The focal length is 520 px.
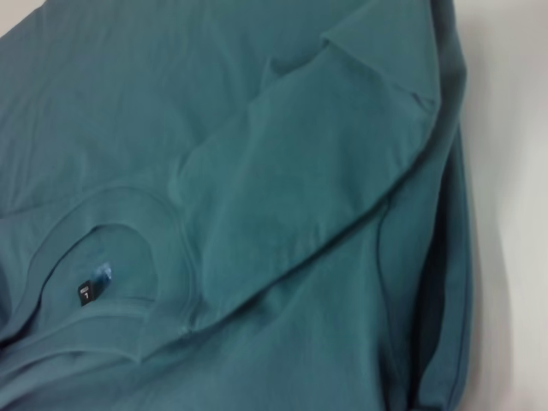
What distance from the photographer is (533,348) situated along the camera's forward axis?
0.597 feet

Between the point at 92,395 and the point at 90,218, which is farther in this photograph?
the point at 90,218

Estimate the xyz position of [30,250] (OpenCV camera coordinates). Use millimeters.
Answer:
(-186, 32, 392)

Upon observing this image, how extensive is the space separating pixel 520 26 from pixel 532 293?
110mm

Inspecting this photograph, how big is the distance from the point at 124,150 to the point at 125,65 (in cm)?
7.2

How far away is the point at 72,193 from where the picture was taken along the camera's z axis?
1.256 ft

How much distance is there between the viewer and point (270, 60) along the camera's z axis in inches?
11.95

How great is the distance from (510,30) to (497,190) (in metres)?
0.070

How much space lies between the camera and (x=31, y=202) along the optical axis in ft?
1.354

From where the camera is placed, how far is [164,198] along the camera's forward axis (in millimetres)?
324

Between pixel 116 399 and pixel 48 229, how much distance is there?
5.86 inches

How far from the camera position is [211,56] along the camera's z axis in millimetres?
334

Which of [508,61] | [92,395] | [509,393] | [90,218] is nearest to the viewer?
[509,393]

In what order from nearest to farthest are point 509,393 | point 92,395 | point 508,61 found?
point 509,393
point 508,61
point 92,395

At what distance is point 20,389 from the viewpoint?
0.352 m

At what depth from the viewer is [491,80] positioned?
218 millimetres

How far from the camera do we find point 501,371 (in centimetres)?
18.7

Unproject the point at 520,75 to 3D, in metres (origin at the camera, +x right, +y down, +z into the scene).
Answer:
(0.097, -0.053, 0.211)

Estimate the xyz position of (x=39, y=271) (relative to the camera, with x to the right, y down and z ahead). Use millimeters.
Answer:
(-172, 46, 377)

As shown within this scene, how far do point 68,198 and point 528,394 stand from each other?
32.4 centimetres

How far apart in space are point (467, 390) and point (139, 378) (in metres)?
0.180

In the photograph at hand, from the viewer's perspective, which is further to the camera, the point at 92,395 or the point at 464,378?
the point at 92,395
